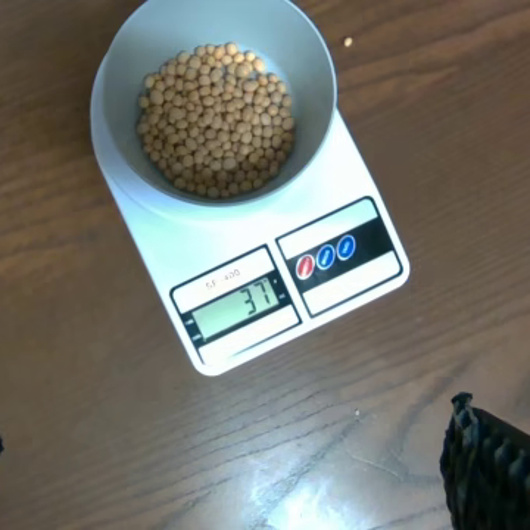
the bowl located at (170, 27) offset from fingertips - Left: 1.2 inches / up: 2.9 inches / forward: 8.8 inches.
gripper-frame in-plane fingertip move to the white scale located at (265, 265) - Right: 1.0 inches / down: 2.3 inches.
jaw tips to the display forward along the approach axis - 7.4 inches.
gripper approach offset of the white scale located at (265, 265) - 7.8 inches.
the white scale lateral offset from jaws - Right: 1.0 inches.
